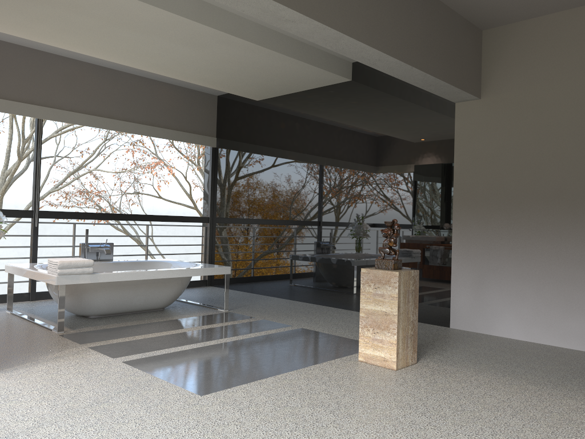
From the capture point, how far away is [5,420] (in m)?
2.50

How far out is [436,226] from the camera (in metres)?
5.33

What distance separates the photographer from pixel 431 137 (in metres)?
5.40

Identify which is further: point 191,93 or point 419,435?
point 191,93

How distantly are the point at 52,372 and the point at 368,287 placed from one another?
87.6 inches

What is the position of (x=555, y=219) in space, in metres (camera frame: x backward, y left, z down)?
(-4.53, -2.35, 0.04)

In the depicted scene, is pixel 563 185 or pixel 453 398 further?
pixel 563 185

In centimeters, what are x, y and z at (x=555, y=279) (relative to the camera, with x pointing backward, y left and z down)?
(-452, -235, 58)

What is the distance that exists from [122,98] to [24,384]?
465 centimetres

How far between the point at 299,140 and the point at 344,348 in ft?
10.9

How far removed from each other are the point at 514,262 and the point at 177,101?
511 centimetres

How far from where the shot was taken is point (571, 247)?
4.44 m

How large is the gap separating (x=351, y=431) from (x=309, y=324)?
2.63m

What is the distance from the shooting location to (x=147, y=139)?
29.8 ft

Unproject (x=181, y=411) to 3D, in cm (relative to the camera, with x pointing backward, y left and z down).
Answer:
(-269, 59, 105)

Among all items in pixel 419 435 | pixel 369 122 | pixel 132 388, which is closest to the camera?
pixel 419 435

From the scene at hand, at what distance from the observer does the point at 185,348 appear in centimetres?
403

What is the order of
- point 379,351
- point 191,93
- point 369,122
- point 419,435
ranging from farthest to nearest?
point 191,93 → point 369,122 → point 379,351 → point 419,435

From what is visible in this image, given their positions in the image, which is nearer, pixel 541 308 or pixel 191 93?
pixel 541 308

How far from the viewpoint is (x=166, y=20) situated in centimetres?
450

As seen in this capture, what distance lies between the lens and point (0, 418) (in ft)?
8.29

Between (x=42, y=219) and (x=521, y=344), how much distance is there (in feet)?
21.2

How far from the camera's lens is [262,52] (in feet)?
17.3
